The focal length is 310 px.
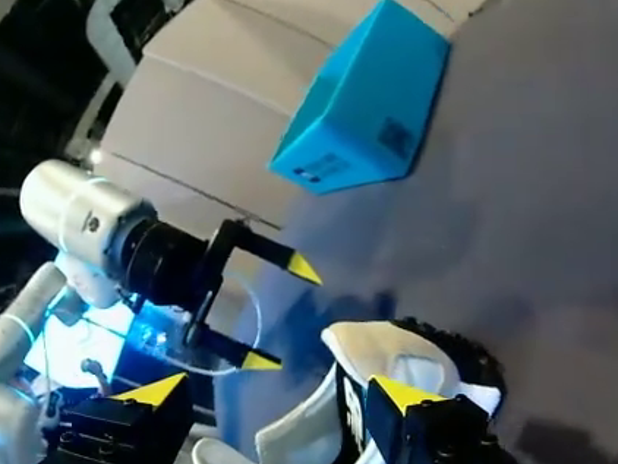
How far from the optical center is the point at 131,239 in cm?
25.4

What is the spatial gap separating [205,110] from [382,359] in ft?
6.15

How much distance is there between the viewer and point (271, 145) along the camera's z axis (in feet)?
6.00

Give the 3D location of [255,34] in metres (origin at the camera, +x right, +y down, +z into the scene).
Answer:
(-0.328, -1.382, 1.798)

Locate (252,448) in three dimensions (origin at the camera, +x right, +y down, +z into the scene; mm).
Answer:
(-91, 374, 432)

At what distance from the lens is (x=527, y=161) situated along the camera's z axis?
0.732 ft

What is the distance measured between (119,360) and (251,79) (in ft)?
6.46

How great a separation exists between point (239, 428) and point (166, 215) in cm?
163.5

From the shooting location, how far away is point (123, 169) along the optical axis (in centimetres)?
172.6

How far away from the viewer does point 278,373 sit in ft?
1.62

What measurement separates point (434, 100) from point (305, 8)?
2029 millimetres

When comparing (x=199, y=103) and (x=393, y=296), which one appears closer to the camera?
(x=393, y=296)

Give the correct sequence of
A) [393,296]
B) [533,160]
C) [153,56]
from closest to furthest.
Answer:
1. [533,160]
2. [393,296]
3. [153,56]

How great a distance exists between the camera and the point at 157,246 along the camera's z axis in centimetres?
23.9

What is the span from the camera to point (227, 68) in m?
1.68

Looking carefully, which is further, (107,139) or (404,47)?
(107,139)

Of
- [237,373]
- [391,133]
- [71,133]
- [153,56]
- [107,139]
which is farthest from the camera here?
[71,133]

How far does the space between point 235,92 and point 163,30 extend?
28.57 inches

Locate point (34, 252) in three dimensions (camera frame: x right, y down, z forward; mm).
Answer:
(-4724, 195, 3770)

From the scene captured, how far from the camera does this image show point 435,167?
35.7 cm

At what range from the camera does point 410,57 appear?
1.346 ft

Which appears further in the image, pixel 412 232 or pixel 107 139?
pixel 107 139

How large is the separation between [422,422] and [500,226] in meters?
0.22
